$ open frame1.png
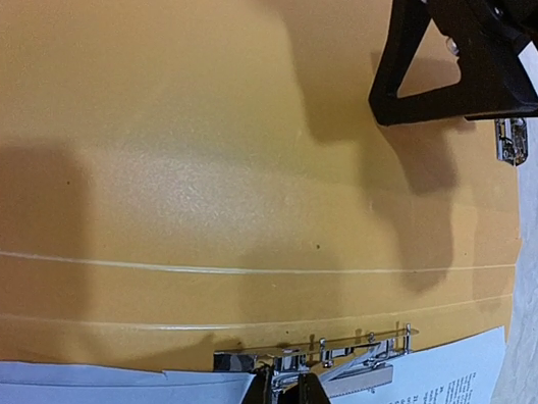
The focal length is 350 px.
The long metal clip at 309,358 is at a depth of 12 cm.
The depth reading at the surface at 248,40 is 12 cm.
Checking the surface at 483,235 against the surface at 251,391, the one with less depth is the surface at 251,391.
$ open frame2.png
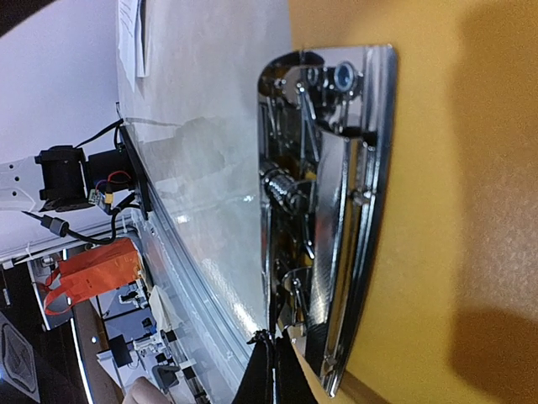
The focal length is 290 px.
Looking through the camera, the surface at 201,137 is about 13 cm away.
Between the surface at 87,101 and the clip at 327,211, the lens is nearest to the clip at 327,211.
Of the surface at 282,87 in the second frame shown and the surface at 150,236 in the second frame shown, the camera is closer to the surface at 282,87 in the second frame shown.
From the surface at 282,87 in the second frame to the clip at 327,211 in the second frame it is 3 cm.
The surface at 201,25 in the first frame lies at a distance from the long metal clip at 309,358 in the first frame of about 13 cm.
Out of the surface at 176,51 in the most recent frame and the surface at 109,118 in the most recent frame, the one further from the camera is the surface at 109,118 in the most recent frame.
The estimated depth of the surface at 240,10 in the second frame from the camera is 7 cm.
